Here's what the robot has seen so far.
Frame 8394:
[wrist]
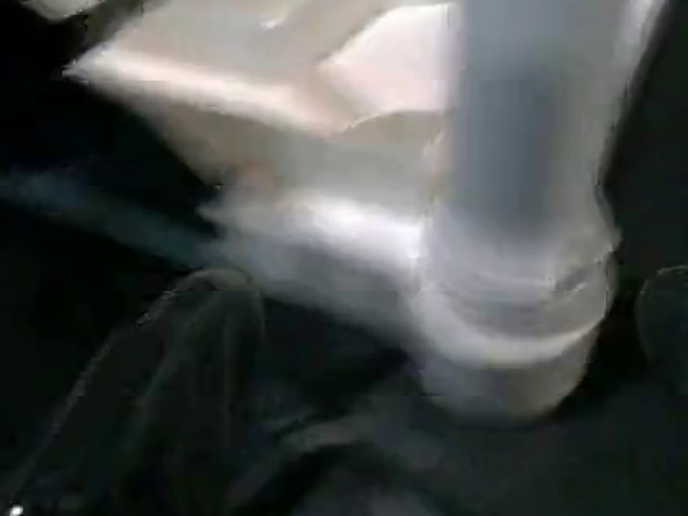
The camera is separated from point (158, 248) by 28.5 cm.
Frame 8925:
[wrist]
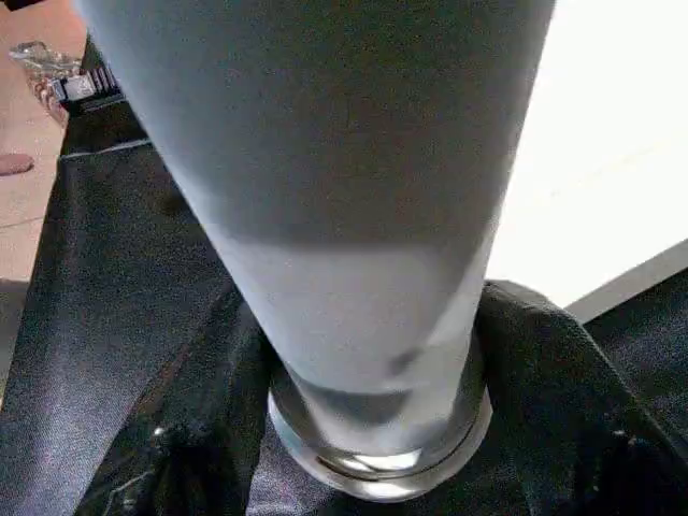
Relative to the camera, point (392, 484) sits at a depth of 10.3 cm.
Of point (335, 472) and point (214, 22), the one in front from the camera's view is point (214, 22).
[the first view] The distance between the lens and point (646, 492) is 17.8 cm.
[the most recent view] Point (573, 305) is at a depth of 15.5 cm.
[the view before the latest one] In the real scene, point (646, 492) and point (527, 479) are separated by 3.4 cm, point to point.
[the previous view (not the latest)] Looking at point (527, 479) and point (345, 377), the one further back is point (345, 377).
